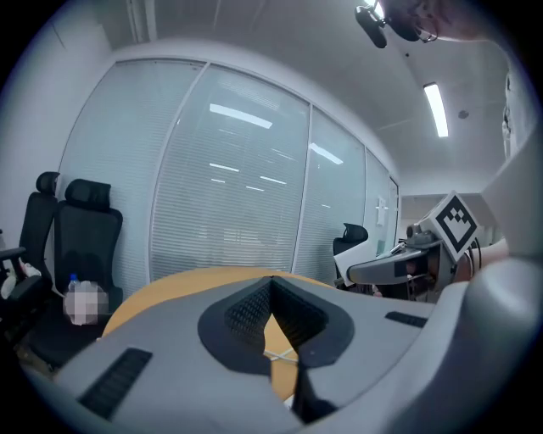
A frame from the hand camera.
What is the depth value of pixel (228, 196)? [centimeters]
80.7

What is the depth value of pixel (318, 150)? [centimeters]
110.4

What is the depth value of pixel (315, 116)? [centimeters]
109.3

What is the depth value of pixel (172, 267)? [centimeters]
66.6

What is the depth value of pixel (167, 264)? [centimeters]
65.3

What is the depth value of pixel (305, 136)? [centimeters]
104.5

